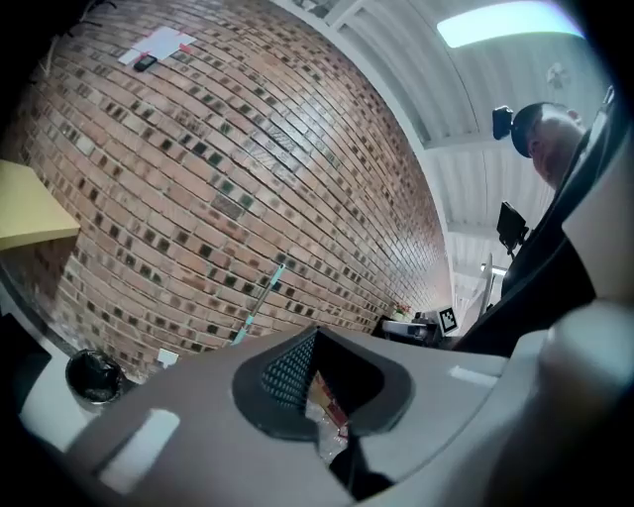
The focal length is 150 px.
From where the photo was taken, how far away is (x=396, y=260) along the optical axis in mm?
1177

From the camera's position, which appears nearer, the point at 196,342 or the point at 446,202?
the point at 196,342

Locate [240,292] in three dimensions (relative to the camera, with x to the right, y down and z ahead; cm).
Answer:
(-32.3, 16.7, 57.2)

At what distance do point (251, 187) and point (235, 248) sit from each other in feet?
0.799

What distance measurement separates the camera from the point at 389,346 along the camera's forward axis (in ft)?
0.233

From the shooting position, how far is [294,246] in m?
0.669

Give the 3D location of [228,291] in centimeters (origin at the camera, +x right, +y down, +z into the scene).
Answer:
(-36.3, 15.8, 54.5)

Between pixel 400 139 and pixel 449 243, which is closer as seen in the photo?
pixel 400 139

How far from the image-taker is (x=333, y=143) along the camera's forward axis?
67.3 cm

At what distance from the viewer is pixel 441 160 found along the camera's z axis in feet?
4.485

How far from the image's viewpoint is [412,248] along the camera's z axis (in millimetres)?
1316

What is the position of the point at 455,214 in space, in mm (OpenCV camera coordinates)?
(2282, -639, 1923)

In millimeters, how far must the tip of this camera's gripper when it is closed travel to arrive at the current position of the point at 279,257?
560

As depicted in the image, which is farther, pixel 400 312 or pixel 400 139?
pixel 400 312

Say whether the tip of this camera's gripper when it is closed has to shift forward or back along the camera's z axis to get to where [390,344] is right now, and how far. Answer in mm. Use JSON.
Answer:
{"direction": "back", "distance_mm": 37}

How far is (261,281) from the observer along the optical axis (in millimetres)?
613

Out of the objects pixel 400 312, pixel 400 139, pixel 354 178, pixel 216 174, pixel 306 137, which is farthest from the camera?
pixel 400 312

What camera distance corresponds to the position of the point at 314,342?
0.099 metres

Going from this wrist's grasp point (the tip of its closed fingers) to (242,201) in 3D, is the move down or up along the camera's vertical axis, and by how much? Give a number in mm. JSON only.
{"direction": "up", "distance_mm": 250}

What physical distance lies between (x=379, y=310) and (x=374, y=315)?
2.71 inches

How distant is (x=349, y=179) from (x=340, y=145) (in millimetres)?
196

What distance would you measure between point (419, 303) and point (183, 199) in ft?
8.203

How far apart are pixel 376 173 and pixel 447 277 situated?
317.0 cm

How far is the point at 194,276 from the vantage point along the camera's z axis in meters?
0.468

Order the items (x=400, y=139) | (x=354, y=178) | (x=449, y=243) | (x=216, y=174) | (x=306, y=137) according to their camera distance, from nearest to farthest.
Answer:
(x=216, y=174)
(x=306, y=137)
(x=354, y=178)
(x=400, y=139)
(x=449, y=243)

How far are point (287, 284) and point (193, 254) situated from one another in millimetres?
413

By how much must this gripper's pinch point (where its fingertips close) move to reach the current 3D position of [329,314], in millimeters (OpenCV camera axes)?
(63, 320, 753)
